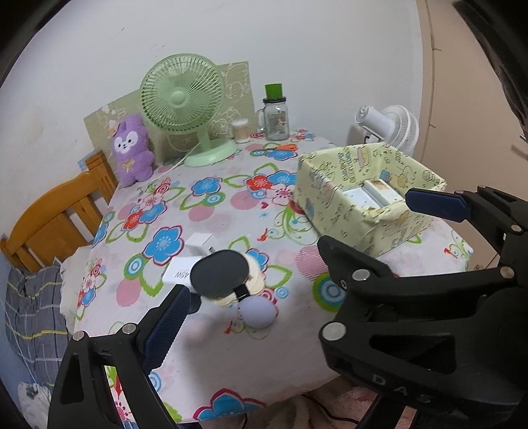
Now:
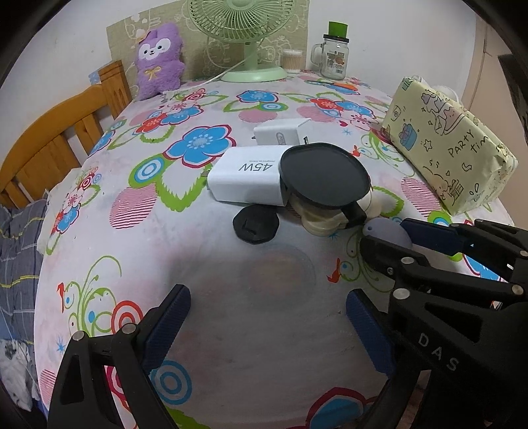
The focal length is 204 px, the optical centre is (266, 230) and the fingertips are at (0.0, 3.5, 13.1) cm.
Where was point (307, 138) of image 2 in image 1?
[212, 247]
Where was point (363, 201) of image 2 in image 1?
[249, 283]
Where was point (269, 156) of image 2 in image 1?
[188, 266]
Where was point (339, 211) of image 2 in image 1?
[230, 293]
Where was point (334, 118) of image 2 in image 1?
[258, 200]
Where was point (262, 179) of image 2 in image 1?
[184, 282]
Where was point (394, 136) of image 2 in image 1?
[303, 208]
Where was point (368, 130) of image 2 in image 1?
[286, 204]
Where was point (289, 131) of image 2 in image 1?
[199, 247]
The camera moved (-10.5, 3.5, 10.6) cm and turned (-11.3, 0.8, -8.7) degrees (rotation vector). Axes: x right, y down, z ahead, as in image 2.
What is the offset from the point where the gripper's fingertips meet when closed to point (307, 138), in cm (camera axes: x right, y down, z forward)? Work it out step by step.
Same point in image 1: (212, 247)
Lens distortion: small
With the camera's turn undone = (212, 247) rotated by (11.3, -0.8, 8.7) degrees = (210, 198)
Disparity in x = 210 − 307 = -97 px
Pixels from centre = 210 − 266 = -56 px
Depth = (focal length × move right − pixels from centre × move ahead) ÷ disparity = (204 × (-10.5) − (-56) × 10.6) ÷ (-97) = (-2142 − (-593.6)) ÷ (-97) = -1548.4 ÷ (-97) = 16.0 cm
Right of the camera ≈ 3.6 cm
Down from the camera ≈ -8.0 cm
From the fingertips = (right, down, depth) − fingertips = (3.6, -8.0, 16.0) − (0.0, 3.5, 13.1) = (3.6, -11.5, 2.9) cm
Between the fingers? no
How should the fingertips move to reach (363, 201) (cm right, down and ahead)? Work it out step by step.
Same point in image 1: (249, 283)
Lens distortion: too large to triangulate
Depth by eye ≈ 14.6 cm
Right of the camera ≈ 7.6 cm
Down from the camera ≈ -2.3 cm
From the fingertips = (right, down, depth) − fingertips = (7.6, -2.3, 14.6) − (0.0, 3.5, 13.1) = (7.6, -5.8, 1.5) cm
Between the fingers? no
